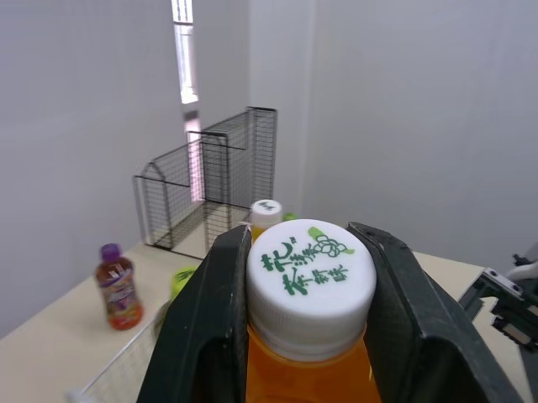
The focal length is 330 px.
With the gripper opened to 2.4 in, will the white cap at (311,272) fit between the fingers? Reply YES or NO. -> YES
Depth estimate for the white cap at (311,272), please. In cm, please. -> 7.5 cm
